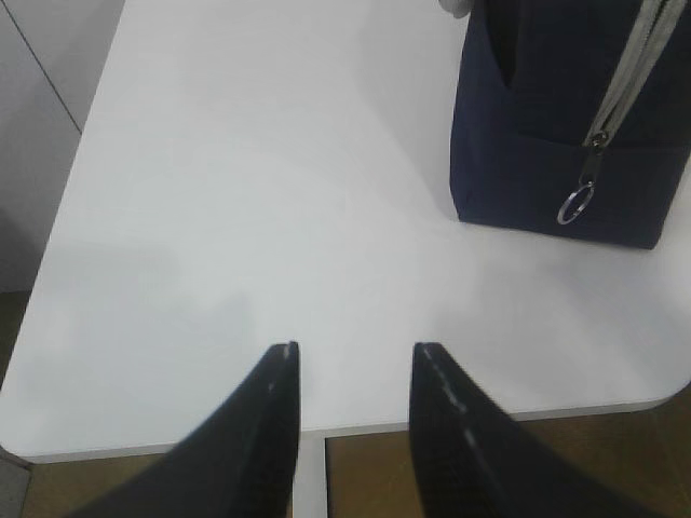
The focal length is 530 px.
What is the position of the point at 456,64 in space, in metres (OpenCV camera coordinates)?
(0.109, -0.174, 0.525)

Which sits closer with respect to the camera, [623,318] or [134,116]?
[623,318]

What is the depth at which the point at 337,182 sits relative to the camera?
0.448m

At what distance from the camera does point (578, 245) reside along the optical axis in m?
0.395

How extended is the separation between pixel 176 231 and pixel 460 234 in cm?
22.6

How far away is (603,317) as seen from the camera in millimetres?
360

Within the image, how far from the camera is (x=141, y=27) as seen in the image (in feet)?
1.994

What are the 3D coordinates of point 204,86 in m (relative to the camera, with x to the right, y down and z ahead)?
(-0.142, -0.155, 0.536)

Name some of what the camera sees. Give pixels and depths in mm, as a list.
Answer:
- lunch bag (572, 120): 320 mm

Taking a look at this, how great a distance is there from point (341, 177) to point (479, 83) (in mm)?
147

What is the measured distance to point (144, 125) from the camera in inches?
20.00

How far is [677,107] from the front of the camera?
0.303m

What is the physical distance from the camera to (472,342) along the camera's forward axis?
358 millimetres

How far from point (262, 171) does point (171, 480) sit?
16.05 inches

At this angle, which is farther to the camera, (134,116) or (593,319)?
(134,116)

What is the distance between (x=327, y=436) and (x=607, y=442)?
867mm

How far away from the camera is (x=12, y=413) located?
34.8cm
